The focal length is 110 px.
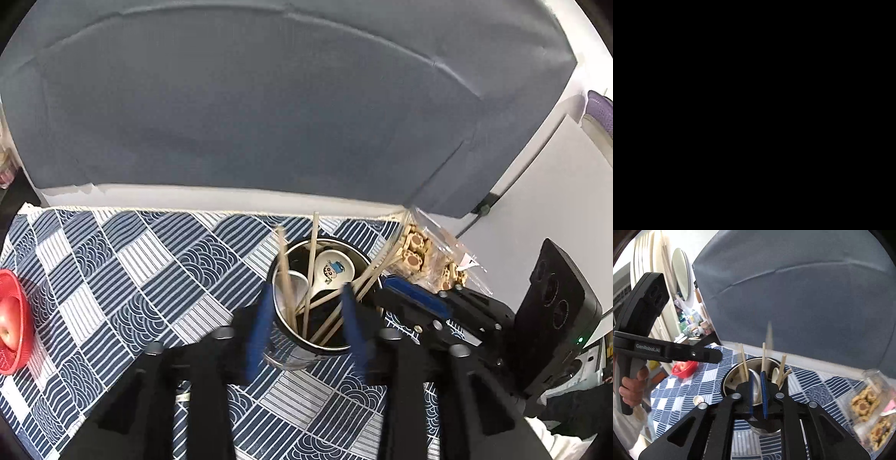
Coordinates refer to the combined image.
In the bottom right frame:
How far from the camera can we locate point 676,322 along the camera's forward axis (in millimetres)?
1019

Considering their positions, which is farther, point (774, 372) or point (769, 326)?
point (769, 326)

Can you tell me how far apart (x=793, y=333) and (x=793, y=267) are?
0.702ft

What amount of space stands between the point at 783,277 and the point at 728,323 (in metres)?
0.408

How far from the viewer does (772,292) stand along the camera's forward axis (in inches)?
12.10

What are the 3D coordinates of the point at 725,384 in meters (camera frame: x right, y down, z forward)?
(-0.047, 0.060, 0.169)

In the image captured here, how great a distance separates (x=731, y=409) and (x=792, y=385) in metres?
0.279

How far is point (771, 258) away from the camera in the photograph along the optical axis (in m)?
0.234

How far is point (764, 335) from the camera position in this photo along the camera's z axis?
1.472ft

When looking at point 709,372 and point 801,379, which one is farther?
point 709,372

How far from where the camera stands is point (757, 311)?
1.300ft

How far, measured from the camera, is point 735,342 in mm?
648

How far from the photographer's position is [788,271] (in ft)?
0.757

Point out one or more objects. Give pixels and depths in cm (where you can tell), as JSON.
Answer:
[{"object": "small white disc", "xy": [699, 400]}, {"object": "apple", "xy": [683, 365], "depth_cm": 46.4}, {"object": "blurred stick", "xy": [769, 334], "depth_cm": 42.7}]

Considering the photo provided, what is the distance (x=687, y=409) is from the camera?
0.303 metres

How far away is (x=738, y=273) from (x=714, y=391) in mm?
452

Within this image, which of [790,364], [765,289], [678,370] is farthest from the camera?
[678,370]

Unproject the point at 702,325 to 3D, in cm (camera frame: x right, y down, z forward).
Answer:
(-37.5, -16.2, 72.7)
